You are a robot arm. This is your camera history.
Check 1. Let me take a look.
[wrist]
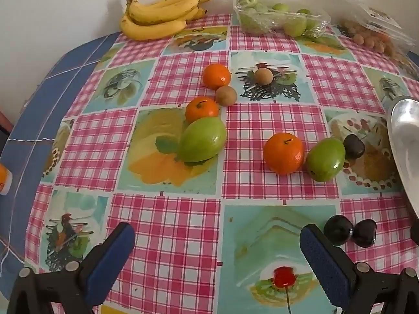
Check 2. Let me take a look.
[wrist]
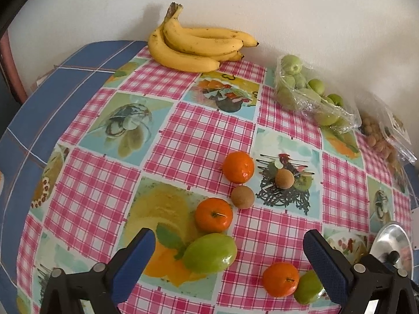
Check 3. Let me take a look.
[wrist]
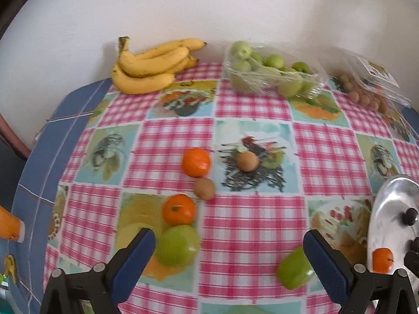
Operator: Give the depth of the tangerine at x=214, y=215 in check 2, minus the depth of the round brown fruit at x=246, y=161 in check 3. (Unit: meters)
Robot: -0.049
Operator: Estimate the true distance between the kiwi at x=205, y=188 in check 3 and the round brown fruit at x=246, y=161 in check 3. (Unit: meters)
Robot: 0.061
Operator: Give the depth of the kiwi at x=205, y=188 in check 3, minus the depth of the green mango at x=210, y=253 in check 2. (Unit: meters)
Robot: 0.051
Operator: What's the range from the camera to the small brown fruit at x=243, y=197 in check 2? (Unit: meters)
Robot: 0.191
